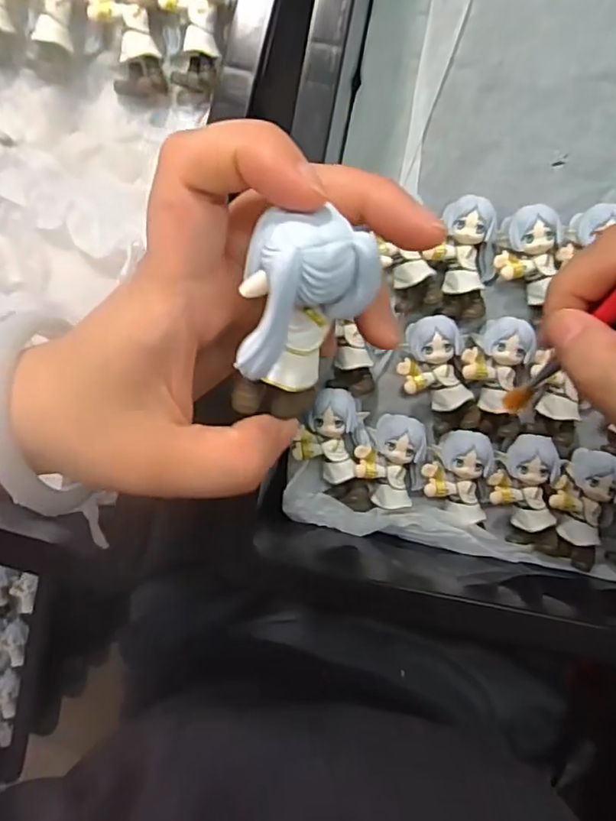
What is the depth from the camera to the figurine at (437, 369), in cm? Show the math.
Edge pixels: (421, 318), (446, 433)
Physical span across the view ≈ 6.3 cm
Span in pixels = √((446 − 421)² + (433 − 318)²) = 118 px
Focal length ≈ 580 px
Depth = focal length × physical span ÷ span in pixels = 580 × 6.3 ÷ 118 = 31.0 cm
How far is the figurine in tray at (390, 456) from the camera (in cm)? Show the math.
Edge pixels: (389, 413), (389, 511)
Physical span across the view ≈ 5.3 cm
Span in pixels = 511 − 413 = 98 px
Depth = focal length × physical span ÷ span in pixels = 580 × 5.3 ÷ 98 = 31.4 cm
